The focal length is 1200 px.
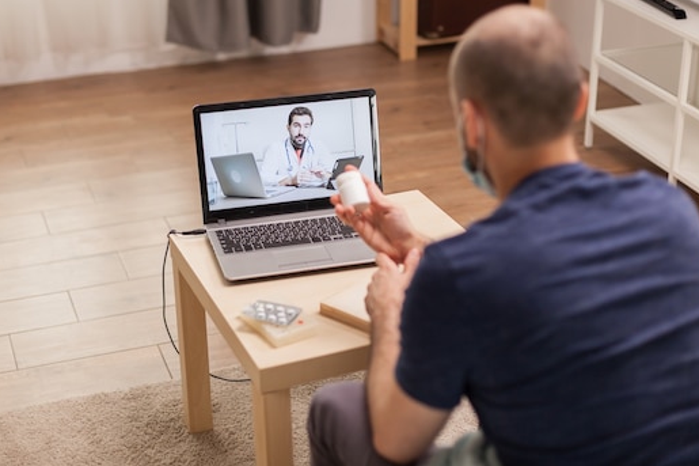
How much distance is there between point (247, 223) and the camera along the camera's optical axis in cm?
232

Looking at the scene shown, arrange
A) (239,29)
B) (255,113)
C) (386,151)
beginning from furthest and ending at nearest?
(239,29), (386,151), (255,113)

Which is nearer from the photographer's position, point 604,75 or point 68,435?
point 68,435

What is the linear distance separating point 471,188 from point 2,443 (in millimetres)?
1723

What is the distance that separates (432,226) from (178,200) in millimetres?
1557

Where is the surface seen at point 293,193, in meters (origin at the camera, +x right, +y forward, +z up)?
(-0.11, 2.32, 0.08)

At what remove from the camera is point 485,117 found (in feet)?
4.74

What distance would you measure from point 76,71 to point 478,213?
6.61ft

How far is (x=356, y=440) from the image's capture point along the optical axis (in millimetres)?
1713

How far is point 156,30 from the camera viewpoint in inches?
190

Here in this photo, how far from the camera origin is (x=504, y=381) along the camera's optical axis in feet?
4.67

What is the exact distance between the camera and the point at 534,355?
4.55ft

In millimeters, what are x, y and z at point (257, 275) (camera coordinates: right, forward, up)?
(-164, 2132, -75)

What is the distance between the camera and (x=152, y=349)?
115 inches

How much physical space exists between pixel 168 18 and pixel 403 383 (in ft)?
11.4

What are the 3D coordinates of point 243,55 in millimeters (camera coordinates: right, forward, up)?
(-443, 4993, 744)

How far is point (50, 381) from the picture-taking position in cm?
280

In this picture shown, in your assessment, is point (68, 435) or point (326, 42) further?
point (326, 42)

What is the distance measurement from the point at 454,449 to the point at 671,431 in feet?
0.98

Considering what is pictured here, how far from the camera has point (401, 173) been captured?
3.86 metres

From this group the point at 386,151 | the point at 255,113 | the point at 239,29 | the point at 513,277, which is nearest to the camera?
the point at 513,277

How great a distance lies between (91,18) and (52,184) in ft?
3.61

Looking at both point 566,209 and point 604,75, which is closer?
point 566,209
